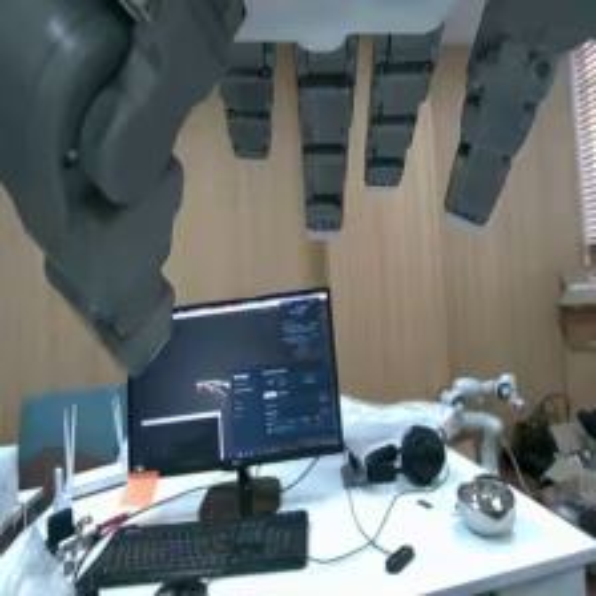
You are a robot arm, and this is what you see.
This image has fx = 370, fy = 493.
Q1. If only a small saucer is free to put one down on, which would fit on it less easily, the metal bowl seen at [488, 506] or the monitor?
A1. the monitor

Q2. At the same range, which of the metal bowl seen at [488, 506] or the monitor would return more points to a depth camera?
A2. the monitor

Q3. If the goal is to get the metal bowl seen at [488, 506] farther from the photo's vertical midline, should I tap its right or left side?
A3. left

